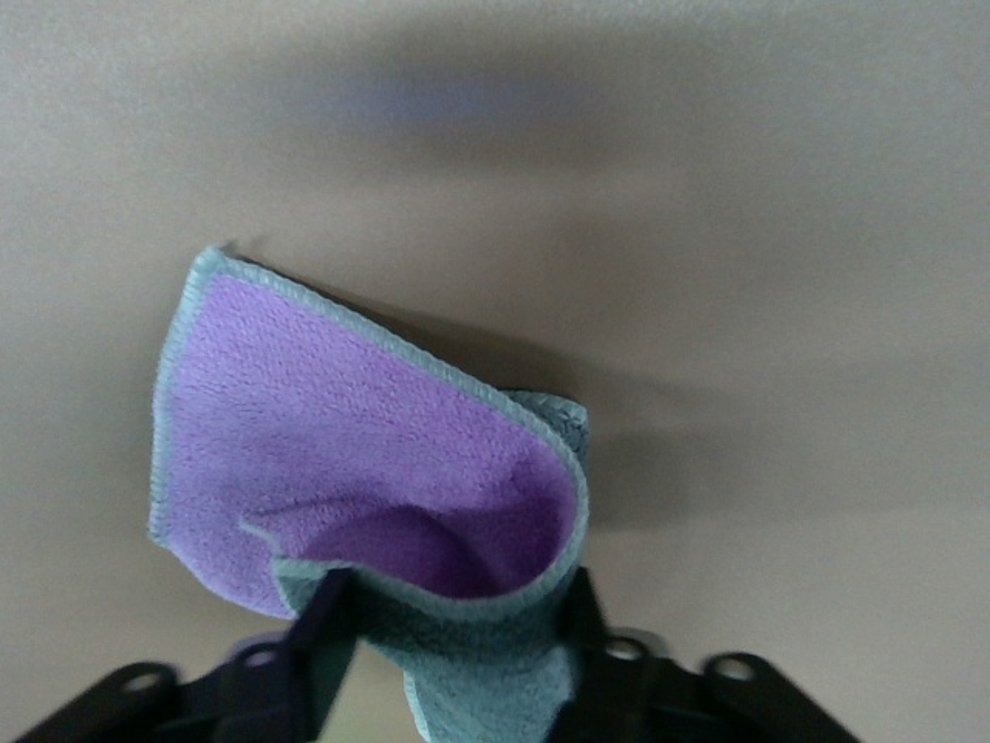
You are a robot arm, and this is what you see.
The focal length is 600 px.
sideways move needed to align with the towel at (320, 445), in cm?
4.1 cm to the left
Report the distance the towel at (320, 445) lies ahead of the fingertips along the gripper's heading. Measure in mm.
16 mm
